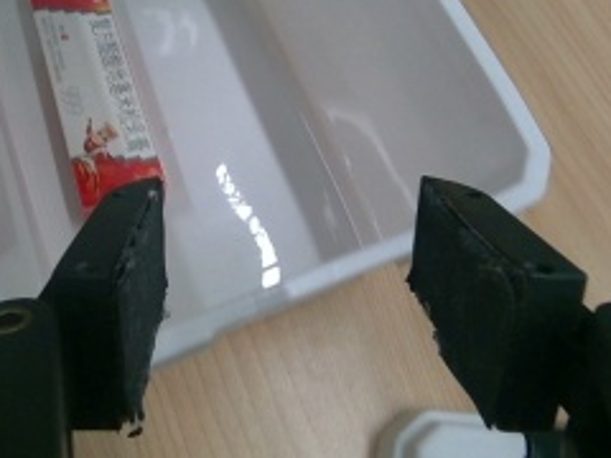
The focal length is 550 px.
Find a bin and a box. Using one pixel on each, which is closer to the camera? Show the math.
Bin: at (520, 156), depth ≈ 18.0 cm
Box: at (92, 75), depth ≈ 27.9 cm
Depths: 18.0 < 27.9
Closer to the camera: bin
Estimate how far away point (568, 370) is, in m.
0.073
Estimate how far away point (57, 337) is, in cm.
6.5
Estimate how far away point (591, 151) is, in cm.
34.6
